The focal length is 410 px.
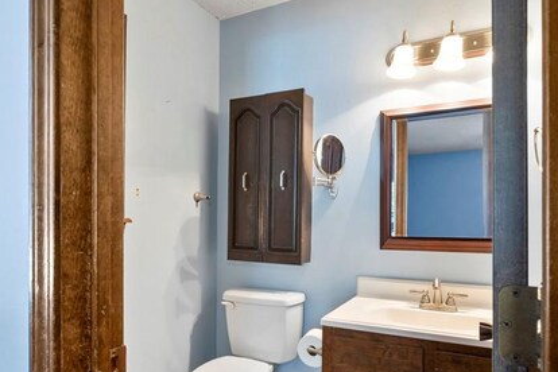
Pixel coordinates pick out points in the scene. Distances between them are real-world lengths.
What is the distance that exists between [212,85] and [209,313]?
4.56 ft

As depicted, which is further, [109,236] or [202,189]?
[202,189]

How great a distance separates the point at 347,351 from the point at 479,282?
0.72 metres

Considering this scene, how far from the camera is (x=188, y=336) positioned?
2282 mm

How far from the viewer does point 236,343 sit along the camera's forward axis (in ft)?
7.10

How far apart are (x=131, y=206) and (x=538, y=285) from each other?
1.76 meters

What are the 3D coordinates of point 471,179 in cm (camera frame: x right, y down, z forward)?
(90, -2, 196)

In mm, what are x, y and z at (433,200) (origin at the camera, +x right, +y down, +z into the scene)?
(752, 75, 2033)

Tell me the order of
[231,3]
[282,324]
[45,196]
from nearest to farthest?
[45,196] < [282,324] < [231,3]

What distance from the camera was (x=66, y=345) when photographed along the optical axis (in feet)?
2.00

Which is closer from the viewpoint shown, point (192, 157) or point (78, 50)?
point (78, 50)

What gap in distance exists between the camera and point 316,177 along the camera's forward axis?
7.32 ft

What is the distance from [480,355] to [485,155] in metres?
0.94

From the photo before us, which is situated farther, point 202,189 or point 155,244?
point 202,189

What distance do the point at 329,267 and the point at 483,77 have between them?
116 cm

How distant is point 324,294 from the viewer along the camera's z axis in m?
2.19

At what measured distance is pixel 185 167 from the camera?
232 centimetres

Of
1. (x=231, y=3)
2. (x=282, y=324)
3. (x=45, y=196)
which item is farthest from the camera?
(x=231, y=3)

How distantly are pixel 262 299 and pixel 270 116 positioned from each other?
0.99m

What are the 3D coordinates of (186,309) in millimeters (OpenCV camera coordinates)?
(-525, 704, 2278)

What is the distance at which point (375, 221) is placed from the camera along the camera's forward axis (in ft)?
6.93

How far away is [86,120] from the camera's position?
0.67 metres

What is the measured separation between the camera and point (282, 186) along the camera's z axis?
223 cm
